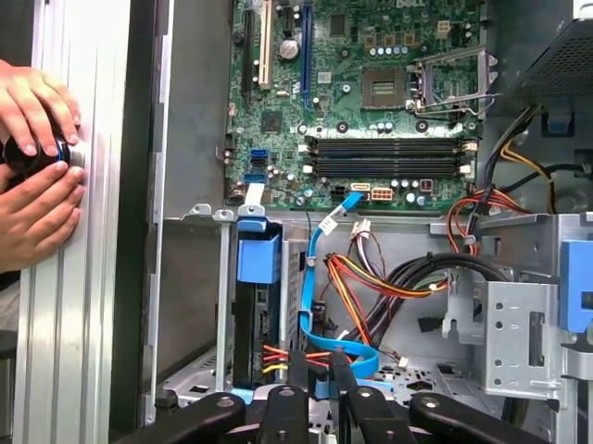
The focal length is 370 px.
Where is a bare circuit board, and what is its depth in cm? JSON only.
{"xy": [330, 119], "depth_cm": 36.1}
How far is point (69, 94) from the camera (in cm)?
41.9
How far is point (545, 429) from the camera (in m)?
0.197
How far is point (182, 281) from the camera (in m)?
0.305
